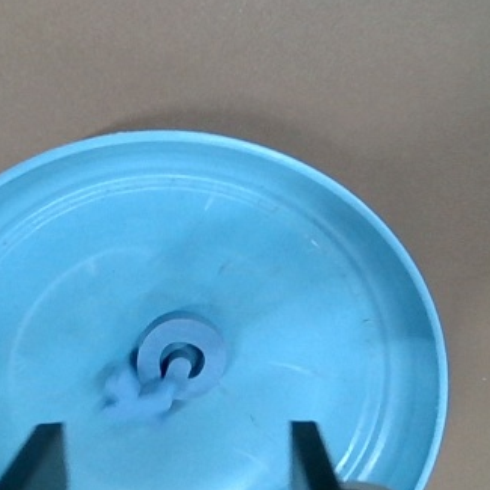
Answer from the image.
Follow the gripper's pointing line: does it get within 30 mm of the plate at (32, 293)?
No
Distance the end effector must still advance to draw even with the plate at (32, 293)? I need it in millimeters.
43
